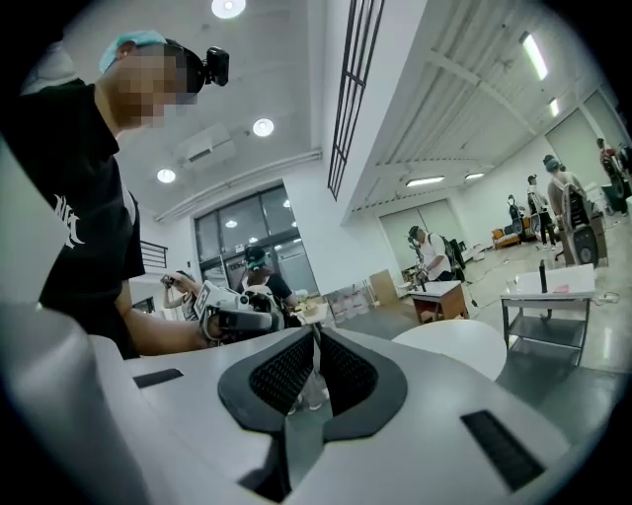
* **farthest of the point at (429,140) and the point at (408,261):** The point at (408,261).
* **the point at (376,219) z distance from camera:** 14 feet.
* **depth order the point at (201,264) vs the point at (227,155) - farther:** The point at (201,264).
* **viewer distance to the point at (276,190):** 16 feet.
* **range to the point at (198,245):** 15 feet.
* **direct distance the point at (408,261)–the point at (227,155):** 21 feet.
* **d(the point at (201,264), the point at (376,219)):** 19 feet.
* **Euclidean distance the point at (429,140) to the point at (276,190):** 15 feet.
